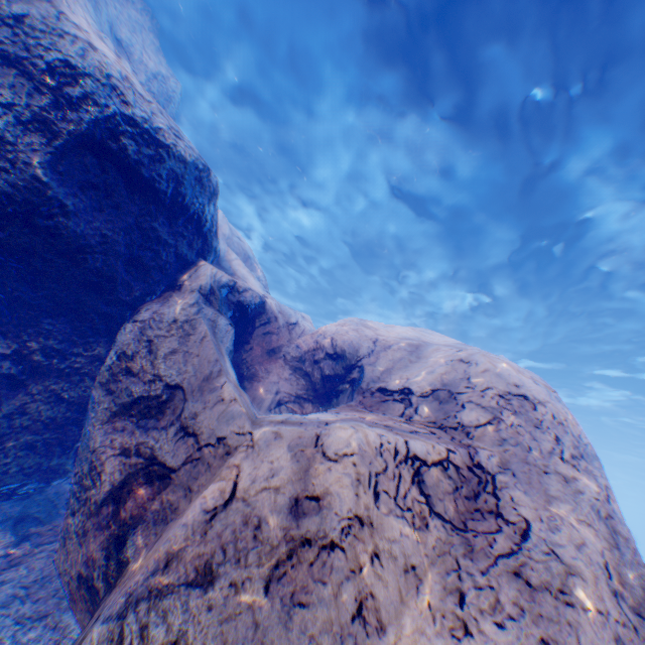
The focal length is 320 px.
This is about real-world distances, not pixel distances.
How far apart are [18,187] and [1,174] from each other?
0.50 feet

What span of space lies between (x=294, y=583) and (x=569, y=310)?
659 inches

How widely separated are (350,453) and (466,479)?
120cm

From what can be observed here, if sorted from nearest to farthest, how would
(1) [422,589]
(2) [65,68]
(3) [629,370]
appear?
(1) [422,589] → (2) [65,68] → (3) [629,370]

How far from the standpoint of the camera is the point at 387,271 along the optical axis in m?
16.3

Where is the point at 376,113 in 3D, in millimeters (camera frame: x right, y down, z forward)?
(1539, -5968, 9203)

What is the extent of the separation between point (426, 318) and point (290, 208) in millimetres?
10540

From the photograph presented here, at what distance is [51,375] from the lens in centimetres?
416

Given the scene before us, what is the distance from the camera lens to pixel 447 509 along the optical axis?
2.82 metres

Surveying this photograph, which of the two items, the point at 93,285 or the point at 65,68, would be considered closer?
the point at 65,68

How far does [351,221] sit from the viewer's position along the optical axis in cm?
1376

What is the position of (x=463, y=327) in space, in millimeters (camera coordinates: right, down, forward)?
(8269, 267, 18969)

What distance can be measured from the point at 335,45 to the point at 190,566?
10.4 m

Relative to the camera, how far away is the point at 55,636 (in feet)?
11.5

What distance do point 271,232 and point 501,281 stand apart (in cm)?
1109

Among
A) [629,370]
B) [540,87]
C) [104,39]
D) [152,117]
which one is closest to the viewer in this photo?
[152,117]

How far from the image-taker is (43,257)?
365 cm

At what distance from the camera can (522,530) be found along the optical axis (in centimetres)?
262

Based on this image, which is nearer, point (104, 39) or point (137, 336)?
point (137, 336)

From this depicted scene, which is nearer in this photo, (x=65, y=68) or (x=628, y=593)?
(x=628, y=593)

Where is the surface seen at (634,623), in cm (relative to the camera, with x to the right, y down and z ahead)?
(220, 212, 227)

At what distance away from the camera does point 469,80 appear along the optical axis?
774 centimetres

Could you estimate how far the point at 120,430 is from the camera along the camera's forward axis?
3549mm
